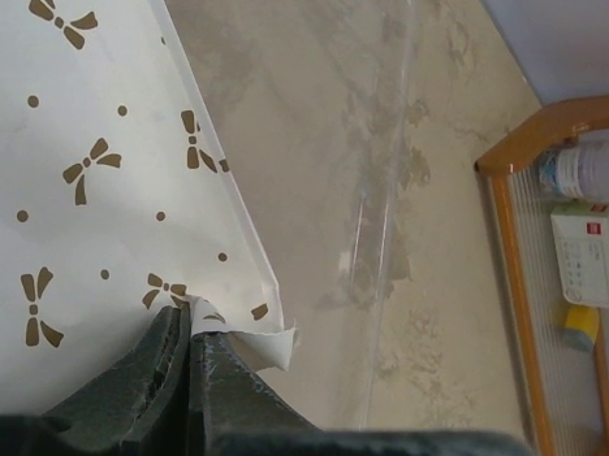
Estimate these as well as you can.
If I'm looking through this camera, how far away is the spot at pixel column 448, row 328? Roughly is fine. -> roughly 54 cm
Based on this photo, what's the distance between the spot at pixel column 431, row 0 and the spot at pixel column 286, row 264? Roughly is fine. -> roughly 27 cm
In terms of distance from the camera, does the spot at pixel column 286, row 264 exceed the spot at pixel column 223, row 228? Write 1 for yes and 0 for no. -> 1
